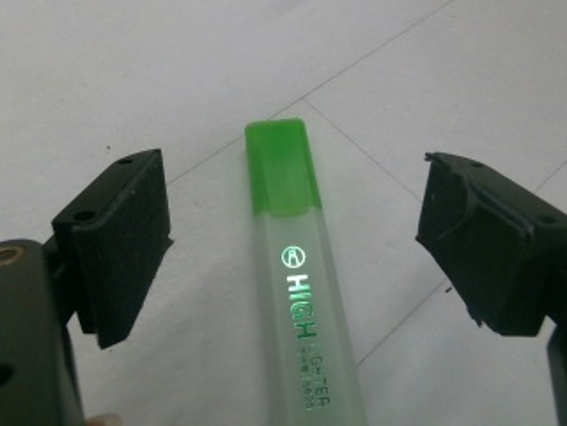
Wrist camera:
camera proximity the spot at pixel column 419, row 27 vs the spot at pixel column 307, row 228 - the spot at pixel column 307, row 228
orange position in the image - no orange visible
the green highlighter @ column 296, row 258 distance to camera - 124 millimeters
Distance (the spot at pixel column 461, row 226, the spot at pixel column 372, row 256) - 49 millimeters
